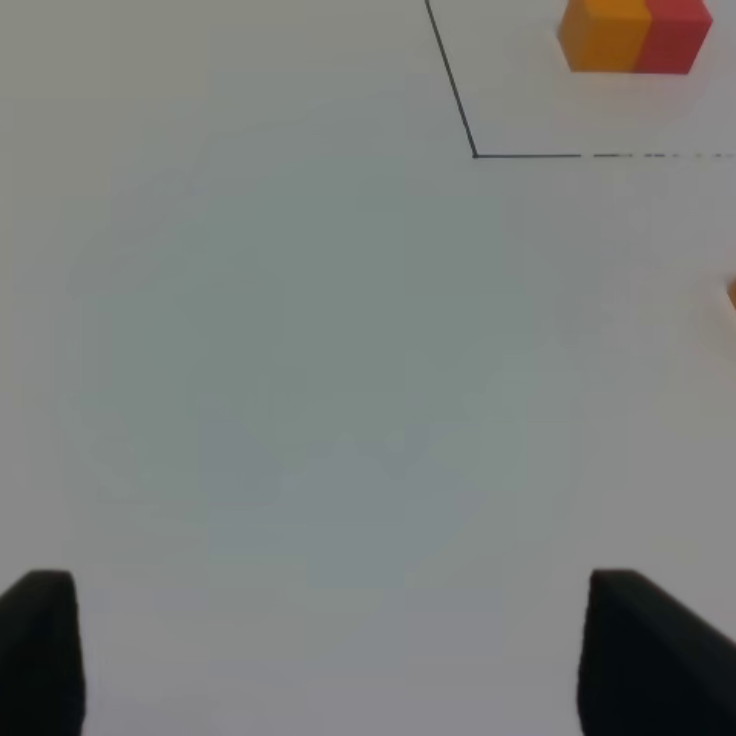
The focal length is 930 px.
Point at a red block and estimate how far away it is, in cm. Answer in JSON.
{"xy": [672, 45], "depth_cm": 49.0}
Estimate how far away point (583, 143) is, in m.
0.46
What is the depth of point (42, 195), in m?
0.41
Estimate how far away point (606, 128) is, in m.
0.47
